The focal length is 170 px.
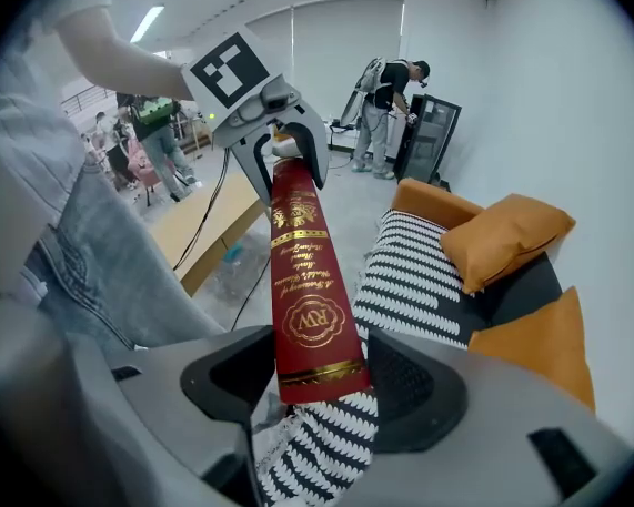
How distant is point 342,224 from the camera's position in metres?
1.429

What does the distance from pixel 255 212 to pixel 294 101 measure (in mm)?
794

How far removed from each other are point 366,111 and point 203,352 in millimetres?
2133

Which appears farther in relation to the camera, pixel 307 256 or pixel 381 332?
pixel 307 256

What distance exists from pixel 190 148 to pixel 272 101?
465.2 cm

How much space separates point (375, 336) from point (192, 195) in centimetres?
122.5

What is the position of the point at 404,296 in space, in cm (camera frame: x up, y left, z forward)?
(-15.9, -31.6, 55.7)

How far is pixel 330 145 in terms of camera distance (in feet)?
8.750

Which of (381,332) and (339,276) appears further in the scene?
(339,276)

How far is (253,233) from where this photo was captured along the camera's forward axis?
135.4 centimetres

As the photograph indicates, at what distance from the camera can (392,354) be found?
2.37 inches

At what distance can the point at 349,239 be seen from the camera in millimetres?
1320

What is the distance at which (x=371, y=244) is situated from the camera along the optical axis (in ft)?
4.171

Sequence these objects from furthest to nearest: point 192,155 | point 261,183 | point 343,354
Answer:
point 192,155, point 261,183, point 343,354

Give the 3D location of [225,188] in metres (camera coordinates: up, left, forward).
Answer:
(0.399, 0.564, 0.931)

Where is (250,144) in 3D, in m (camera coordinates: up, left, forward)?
(0.122, 0.076, 0.164)

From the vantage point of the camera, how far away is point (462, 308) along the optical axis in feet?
1.662

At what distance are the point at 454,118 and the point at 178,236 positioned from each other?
7.772 ft

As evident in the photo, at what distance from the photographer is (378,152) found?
1739 mm

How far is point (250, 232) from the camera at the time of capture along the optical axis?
136.5cm

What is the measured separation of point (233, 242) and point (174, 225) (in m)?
0.344

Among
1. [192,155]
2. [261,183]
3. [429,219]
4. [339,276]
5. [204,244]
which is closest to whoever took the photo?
[339,276]

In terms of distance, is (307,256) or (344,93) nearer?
(307,256)
